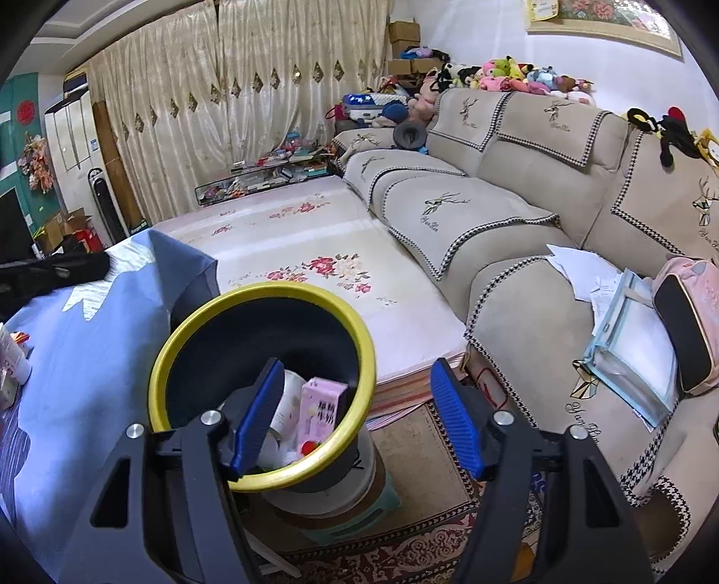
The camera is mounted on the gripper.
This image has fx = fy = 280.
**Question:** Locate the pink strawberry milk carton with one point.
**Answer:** [319, 413]

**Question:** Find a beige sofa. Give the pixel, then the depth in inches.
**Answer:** [517, 225], 30.6in

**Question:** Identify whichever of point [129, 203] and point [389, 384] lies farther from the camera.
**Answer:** point [129, 203]

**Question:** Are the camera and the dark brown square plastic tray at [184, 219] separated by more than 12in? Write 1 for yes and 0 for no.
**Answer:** not in the image

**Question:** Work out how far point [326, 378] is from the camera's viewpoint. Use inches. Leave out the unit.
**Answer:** 14.1

